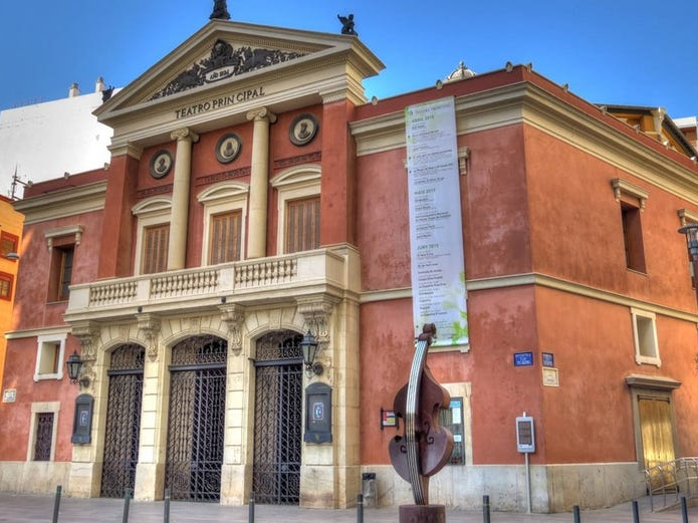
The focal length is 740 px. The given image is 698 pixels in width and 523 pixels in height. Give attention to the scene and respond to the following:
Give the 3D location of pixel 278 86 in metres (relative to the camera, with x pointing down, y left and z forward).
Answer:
(-4.81, 1.93, 20.39)

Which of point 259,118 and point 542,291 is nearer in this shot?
point 542,291

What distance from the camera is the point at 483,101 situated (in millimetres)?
17670

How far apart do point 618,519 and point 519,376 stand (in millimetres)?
3498

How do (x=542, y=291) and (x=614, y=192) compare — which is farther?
(x=614, y=192)

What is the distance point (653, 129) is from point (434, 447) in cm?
1837

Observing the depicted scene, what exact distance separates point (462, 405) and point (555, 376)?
84.6 inches

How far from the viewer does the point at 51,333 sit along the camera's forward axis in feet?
77.1

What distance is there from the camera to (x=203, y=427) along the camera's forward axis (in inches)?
765

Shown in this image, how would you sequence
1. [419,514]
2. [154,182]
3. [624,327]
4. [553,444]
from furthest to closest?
[154,182]
[624,327]
[553,444]
[419,514]

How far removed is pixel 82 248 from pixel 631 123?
59.3ft

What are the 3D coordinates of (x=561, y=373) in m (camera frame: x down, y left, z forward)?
(2.51, -4.75, 16.43)

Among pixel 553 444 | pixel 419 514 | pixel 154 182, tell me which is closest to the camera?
pixel 419 514

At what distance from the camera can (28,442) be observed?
22624 millimetres

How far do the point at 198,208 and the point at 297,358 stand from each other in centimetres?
596

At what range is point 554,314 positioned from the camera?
54.7 ft

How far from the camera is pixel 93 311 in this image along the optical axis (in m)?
20.6

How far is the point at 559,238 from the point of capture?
57.3 feet

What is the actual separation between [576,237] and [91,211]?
15.1m

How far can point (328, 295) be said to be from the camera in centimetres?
1756

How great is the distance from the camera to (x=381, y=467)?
56.2 feet

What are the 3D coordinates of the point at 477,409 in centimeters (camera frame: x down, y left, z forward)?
(328, -286, 1639)

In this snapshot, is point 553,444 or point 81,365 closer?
point 553,444
